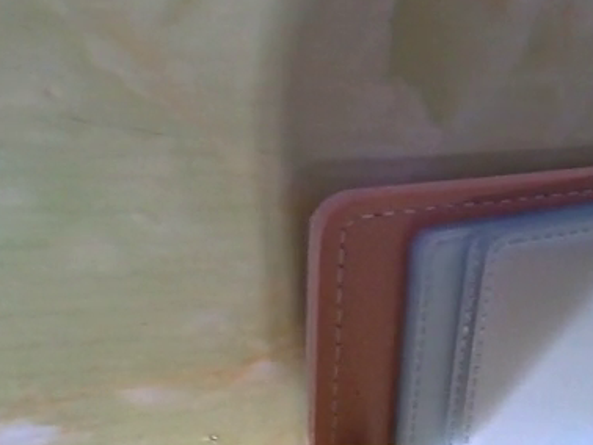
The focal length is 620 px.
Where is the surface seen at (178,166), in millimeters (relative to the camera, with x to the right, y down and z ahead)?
(-13, -6, 72)

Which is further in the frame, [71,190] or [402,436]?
[402,436]

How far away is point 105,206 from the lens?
7.1 centimetres

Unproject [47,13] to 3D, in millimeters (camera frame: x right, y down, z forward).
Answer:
(-24, -20, 63)

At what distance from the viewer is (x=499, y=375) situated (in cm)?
9.1

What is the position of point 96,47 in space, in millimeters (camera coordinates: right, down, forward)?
(-20, -18, 65)

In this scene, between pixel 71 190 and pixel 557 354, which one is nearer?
pixel 71 190

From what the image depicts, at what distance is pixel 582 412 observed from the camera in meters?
0.10

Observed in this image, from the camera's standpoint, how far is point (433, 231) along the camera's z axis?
8.0 centimetres

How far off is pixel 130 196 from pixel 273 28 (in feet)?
0.08

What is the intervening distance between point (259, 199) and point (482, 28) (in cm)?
3.6

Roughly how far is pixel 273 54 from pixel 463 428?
6.3 cm

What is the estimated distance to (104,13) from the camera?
0.210 ft

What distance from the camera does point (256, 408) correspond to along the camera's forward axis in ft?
0.29

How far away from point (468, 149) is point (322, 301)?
0.03m

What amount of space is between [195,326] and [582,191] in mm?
60

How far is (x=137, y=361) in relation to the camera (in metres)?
0.08

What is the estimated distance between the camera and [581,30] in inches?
3.26

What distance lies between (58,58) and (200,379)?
0.142 ft

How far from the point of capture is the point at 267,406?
8.8 cm
